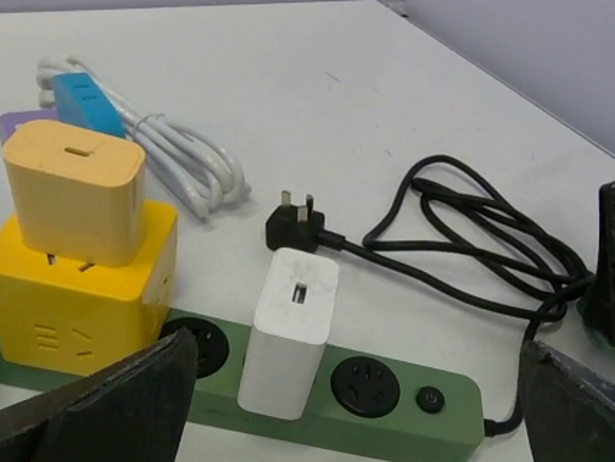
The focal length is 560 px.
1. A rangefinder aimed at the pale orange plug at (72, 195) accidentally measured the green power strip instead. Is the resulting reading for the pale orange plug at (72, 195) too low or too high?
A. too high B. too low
A. too high
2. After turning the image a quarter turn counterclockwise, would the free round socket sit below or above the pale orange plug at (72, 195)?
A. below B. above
B. above
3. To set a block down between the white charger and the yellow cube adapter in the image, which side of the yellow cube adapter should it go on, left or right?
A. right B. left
A. right
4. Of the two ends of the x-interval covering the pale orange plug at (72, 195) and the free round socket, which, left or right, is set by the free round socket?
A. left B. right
B. right
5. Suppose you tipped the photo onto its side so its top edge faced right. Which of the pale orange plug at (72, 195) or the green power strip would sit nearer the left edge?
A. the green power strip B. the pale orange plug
A. the green power strip
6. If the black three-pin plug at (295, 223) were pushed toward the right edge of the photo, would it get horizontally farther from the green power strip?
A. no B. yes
A. no
